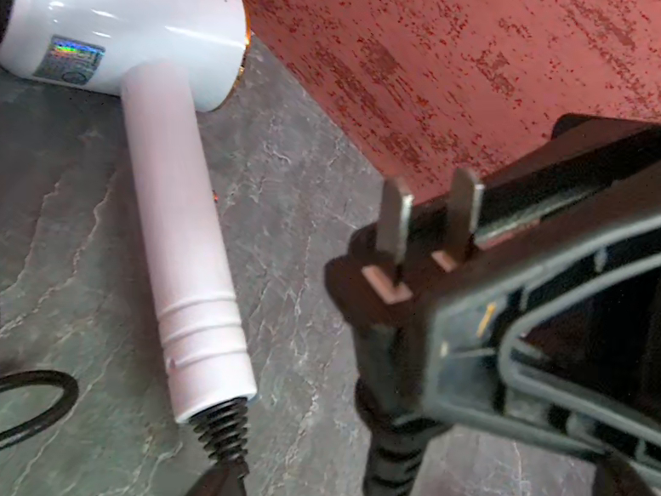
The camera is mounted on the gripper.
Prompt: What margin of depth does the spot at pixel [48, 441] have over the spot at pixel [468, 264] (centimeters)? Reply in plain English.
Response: From the camera, the spot at pixel [48, 441] is more distant than the spot at pixel [468, 264] by 17.1 cm.

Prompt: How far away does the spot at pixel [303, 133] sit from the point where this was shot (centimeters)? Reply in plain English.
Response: Seen from the camera, the spot at pixel [303, 133] lies at a depth of 43.1 cm.

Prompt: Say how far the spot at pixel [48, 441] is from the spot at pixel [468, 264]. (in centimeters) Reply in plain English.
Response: A straight line from the spot at pixel [48, 441] to the spot at pixel [468, 264] would be 22.3 cm long.

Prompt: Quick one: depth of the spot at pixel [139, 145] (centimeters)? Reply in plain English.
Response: The range from the camera to the spot at pixel [139, 145] is 28.9 cm.

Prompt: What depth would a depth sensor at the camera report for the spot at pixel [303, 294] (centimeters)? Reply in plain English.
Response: The range from the camera to the spot at pixel [303, 294] is 36.4 cm.

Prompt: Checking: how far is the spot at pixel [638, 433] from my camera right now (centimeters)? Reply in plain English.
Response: The spot at pixel [638, 433] is at a depth of 9.5 cm.

